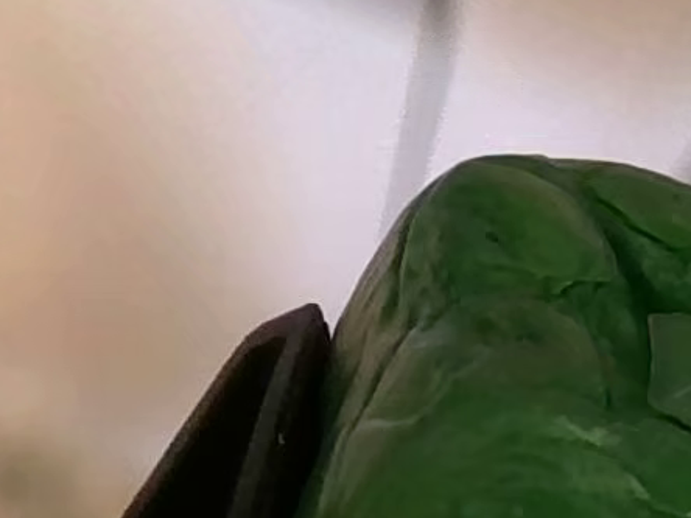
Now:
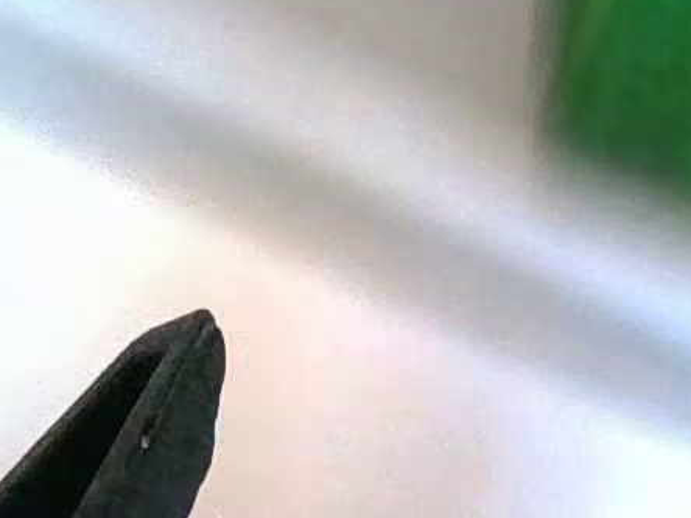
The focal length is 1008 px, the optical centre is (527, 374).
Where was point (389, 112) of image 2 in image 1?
out of view
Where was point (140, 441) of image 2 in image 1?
on the gripper
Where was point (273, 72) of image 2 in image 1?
out of view
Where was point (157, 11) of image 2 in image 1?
out of view
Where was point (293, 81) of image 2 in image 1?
out of view
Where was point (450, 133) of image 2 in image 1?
out of view
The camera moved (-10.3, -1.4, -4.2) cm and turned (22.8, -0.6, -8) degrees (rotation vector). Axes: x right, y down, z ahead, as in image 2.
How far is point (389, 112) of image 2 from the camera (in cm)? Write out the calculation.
Match in image 1: out of view, so can't triangulate
Depth by eye ≈ 23.8 cm
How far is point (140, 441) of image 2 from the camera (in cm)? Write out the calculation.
Match in image 1: it moves with the camera, so can't triangulate
Depth by eye ≈ 9.7 cm
